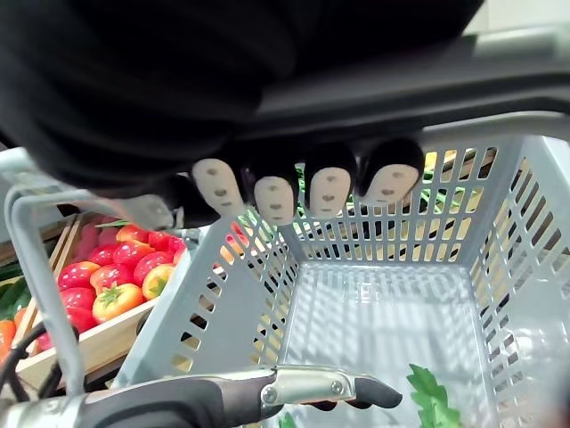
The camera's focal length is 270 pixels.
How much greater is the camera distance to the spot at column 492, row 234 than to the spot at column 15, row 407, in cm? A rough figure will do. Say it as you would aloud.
Fifteen centimetres
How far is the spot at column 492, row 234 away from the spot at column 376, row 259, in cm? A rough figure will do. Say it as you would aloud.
Thirteen centimetres
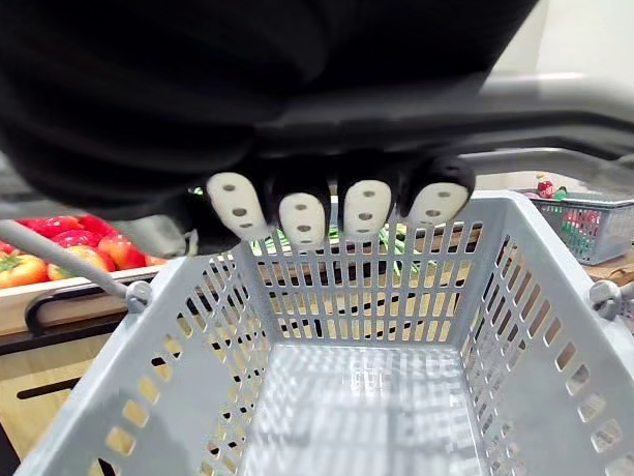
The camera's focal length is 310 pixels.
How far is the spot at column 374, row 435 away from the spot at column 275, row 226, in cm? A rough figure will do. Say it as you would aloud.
Twenty-eight centimetres
